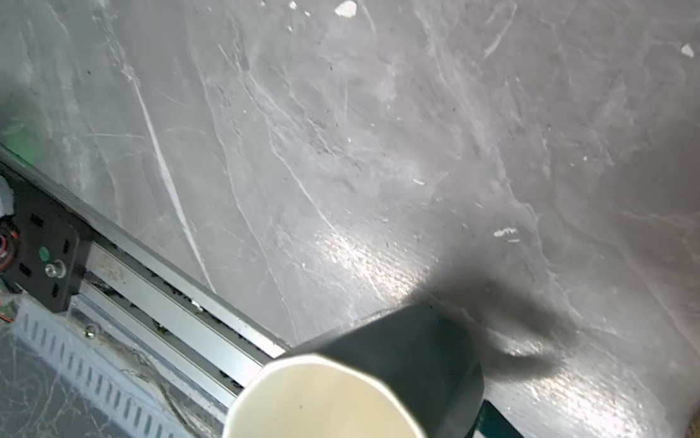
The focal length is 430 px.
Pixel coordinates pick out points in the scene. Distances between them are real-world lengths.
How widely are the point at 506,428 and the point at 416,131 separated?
0.149 meters

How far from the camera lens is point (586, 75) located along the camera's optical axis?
192 millimetres

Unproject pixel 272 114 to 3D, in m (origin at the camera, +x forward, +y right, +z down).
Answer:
(0.281, -0.044, -0.060)

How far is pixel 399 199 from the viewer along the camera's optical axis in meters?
0.243

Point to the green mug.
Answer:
[362, 421]

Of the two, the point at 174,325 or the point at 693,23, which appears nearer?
the point at 693,23

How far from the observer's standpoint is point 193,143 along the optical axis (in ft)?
1.027

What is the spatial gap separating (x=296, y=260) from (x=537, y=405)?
0.164 m

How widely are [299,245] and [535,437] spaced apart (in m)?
0.172

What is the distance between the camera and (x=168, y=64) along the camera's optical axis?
319 millimetres

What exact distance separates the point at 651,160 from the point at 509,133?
0.068 metres

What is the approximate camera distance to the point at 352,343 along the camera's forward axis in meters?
0.151

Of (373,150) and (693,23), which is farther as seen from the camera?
(373,150)

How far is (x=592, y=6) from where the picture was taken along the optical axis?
0.622 ft

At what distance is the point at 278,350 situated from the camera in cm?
28.9

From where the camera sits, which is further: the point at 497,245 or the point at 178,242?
the point at 178,242

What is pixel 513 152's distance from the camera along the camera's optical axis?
0.210m

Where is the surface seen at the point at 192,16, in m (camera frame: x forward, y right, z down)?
(0.307, -0.097, -0.122)
